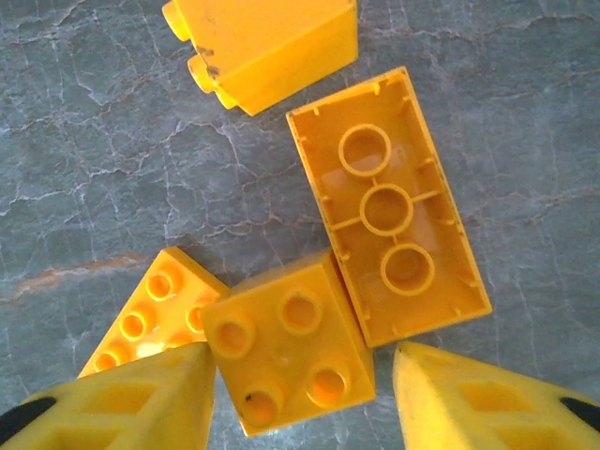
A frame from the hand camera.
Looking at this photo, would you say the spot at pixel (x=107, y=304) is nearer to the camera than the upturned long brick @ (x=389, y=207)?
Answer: no
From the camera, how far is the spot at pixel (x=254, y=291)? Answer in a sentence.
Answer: Its depth is about 8.1 cm.
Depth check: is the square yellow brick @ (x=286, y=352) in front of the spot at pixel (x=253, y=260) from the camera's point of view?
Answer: yes
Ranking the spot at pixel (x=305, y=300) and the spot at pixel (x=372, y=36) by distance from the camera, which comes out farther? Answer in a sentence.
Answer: The spot at pixel (x=372, y=36) is the farther one.
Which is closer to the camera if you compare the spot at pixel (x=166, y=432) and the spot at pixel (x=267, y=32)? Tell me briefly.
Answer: The spot at pixel (x=166, y=432), by the look of it.
